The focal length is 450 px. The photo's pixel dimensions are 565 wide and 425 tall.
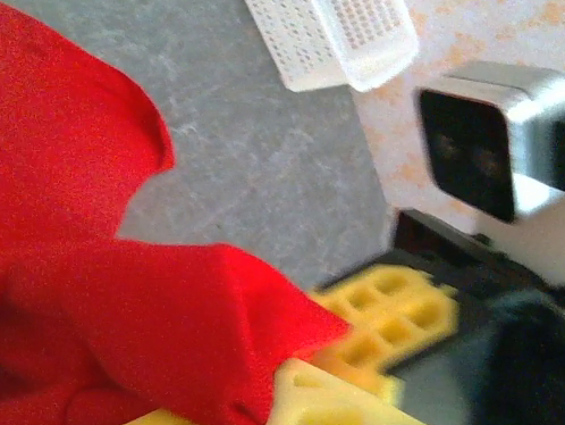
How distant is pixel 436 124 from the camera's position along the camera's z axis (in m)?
0.150

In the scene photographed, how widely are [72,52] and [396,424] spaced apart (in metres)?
0.387

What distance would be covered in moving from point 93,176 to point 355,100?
47.9 centimetres

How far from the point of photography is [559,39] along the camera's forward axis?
1.951 ft

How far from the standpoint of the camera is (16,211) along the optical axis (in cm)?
29.4

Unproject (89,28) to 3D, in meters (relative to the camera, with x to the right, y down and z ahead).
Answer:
(-0.170, -0.161, 0.383)

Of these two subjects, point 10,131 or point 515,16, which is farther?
point 515,16

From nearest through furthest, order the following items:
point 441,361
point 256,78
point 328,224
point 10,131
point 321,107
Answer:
point 441,361 → point 10,131 → point 256,78 → point 328,224 → point 321,107

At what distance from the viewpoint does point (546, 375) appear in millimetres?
140

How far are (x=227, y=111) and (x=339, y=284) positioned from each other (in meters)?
0.368

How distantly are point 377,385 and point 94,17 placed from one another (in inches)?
15.59

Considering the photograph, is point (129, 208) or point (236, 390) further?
point (129, 208)

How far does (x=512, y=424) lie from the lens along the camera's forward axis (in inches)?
5.90

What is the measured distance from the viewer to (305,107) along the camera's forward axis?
609 mm

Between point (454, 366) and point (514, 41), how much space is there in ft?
2.048

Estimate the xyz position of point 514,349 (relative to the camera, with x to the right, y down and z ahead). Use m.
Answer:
(0.073, 0.043, 0.143)

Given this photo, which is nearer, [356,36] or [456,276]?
[456,276]

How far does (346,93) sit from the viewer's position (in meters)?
0.702

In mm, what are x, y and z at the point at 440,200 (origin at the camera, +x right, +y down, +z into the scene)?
(253, -19, 730)

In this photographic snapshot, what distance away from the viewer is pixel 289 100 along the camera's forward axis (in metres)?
0.584

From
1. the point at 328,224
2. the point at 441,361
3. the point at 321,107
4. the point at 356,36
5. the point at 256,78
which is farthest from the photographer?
the point at 356,36

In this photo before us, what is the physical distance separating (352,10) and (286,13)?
221 millimetres

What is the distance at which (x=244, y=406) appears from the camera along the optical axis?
64 millimetres
